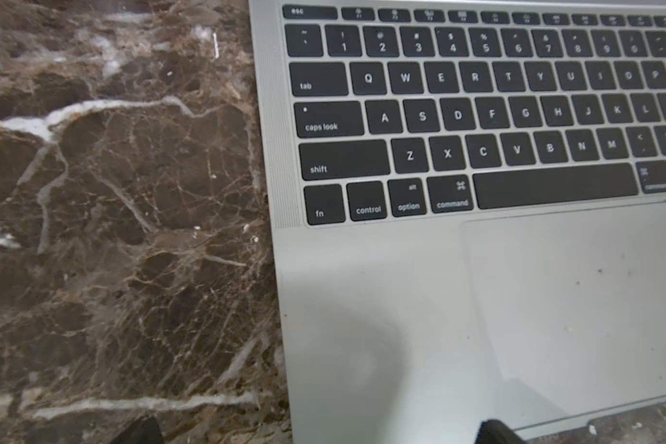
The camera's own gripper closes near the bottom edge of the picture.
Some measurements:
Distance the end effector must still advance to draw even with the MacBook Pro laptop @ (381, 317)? 0.047 meters.
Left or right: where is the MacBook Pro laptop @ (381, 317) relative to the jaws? Right.
